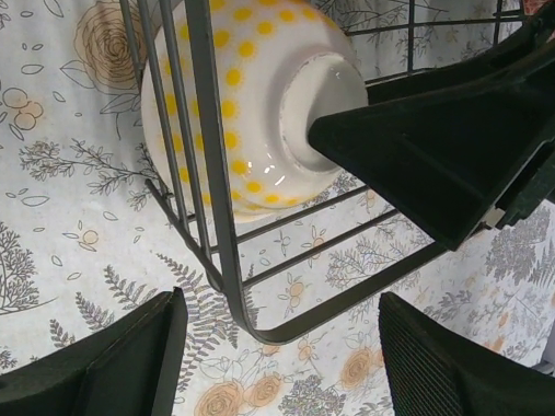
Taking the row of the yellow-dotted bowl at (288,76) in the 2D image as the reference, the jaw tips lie below it.
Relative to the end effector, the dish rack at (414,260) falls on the right.
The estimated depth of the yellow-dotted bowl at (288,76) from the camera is 7.5 inches.
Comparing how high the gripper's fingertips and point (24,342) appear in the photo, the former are higher.
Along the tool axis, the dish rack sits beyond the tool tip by 2.2 inches.
